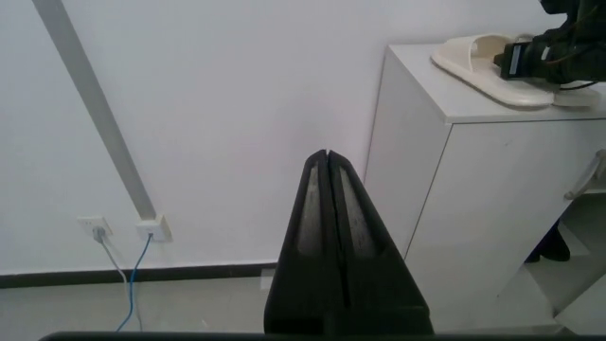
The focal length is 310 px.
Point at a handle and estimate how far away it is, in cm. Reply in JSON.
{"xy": [571, 195], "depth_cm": 40.1}
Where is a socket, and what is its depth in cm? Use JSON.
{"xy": [150, 226], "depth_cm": 67.4}
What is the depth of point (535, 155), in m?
0.354
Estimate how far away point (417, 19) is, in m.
0.479
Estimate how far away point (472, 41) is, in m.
0.353
